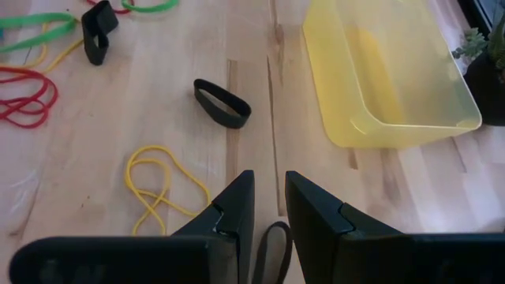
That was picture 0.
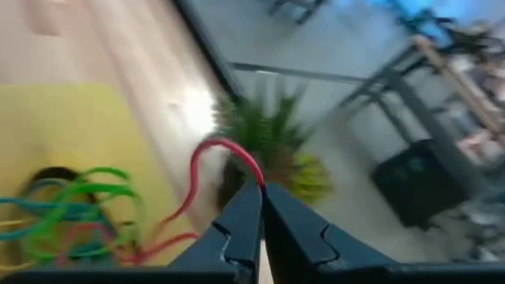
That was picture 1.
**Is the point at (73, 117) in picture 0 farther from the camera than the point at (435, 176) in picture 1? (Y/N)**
N

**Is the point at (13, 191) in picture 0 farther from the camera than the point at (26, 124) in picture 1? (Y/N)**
N

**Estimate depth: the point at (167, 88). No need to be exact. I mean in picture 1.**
Roughly 0.37 m

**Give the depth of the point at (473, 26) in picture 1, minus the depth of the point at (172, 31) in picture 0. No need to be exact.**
2.75 m

